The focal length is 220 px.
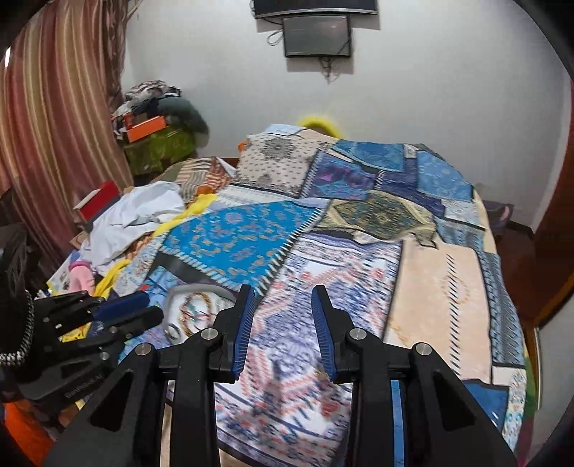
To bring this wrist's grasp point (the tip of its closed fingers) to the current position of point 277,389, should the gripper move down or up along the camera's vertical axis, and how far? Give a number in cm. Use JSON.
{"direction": "down", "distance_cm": 10.1}

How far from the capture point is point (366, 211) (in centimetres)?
42.9

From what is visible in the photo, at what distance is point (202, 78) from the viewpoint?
4.222 feet

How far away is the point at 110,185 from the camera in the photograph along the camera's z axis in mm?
949

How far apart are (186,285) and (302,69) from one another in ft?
4.609

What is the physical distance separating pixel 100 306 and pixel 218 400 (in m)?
0.131

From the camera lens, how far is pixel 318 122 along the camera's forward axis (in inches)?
51.52

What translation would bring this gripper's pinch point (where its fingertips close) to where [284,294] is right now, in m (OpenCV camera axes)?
(0.005, 0.040, 0.166)

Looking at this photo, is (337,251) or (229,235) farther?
(229,235)

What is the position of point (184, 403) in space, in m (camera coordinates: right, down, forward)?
(-0.027, 0.047, 0.045)

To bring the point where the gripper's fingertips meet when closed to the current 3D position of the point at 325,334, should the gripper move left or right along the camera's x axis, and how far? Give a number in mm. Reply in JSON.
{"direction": "right", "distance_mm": 18}

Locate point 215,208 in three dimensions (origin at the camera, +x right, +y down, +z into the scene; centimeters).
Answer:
(-17.8, -8.1, 59.6)

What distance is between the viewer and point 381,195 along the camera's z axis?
0.461 metres

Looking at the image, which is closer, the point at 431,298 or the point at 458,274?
the point at 431,298

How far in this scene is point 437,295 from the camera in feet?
0.780

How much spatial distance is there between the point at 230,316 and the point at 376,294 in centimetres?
19.6

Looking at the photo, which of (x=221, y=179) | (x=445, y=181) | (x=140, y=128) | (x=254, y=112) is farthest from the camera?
(x=254, y=112)

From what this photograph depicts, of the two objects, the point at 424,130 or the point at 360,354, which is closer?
the point at 360,354

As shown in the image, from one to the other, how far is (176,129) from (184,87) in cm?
39.4

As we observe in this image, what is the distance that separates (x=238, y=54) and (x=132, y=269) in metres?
1.502

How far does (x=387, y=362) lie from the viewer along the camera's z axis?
0.061 metres

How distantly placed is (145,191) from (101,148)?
102.2 centimetres

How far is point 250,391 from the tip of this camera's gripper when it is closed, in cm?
11.4

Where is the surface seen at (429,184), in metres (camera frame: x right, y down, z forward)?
(0.448, -0.158, 0.542)

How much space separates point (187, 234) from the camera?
375 millimetres

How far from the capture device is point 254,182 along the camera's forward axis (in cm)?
62.0

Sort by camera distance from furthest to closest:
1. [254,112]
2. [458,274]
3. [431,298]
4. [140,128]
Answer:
[254,112] → [140,128] → [458,274] → [431,298]
